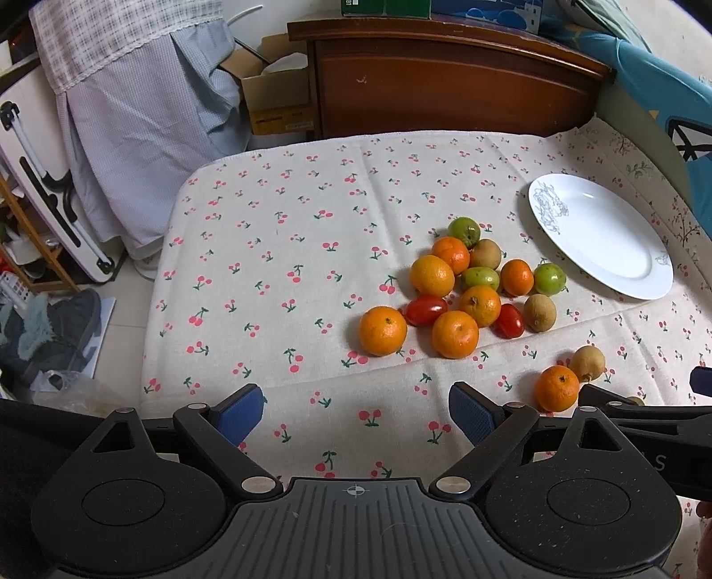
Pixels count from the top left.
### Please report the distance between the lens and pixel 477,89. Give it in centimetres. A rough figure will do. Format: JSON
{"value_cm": 39}

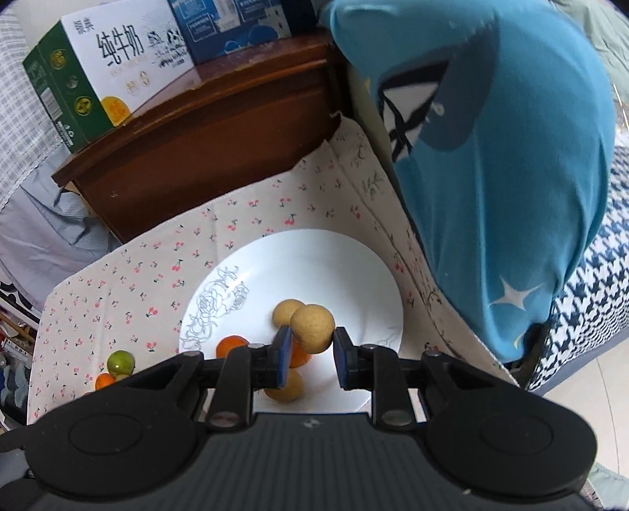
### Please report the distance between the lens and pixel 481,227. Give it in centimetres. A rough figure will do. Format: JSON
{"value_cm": 10}

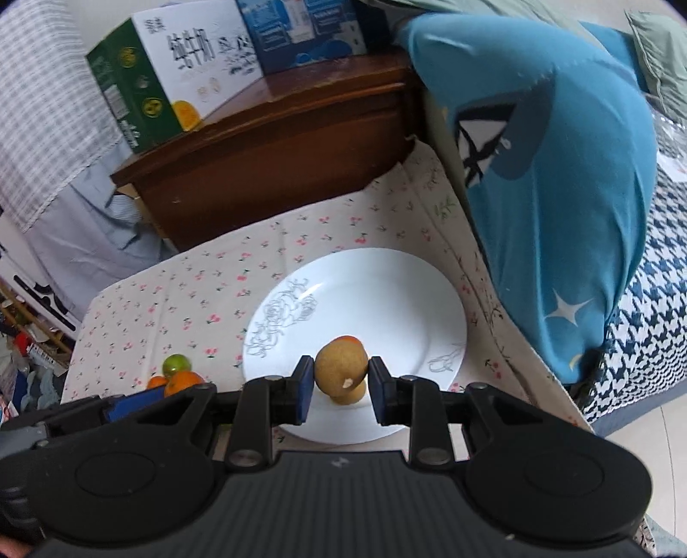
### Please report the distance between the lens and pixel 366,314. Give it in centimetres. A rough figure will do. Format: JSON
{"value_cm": 30}

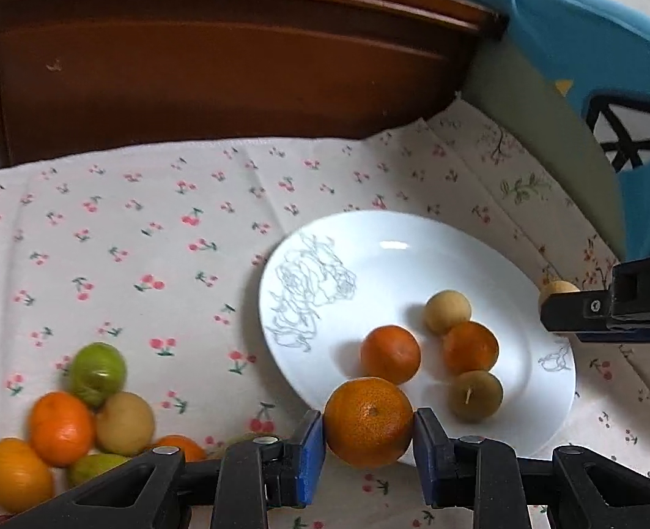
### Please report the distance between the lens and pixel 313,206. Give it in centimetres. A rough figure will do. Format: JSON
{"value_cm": 35}

